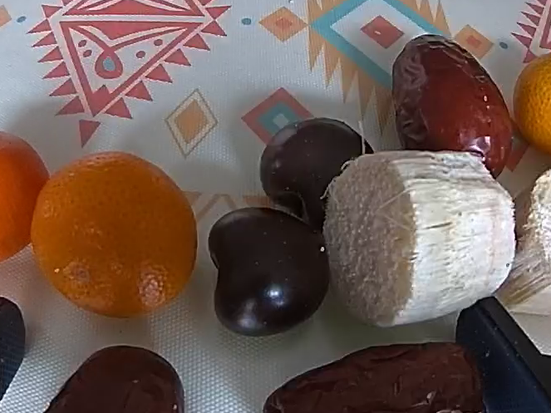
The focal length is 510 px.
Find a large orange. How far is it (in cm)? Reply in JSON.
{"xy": [111, 228], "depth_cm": 9.3}
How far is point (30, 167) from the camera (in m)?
0.113
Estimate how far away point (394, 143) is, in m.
0.145
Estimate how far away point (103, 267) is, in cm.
9.3
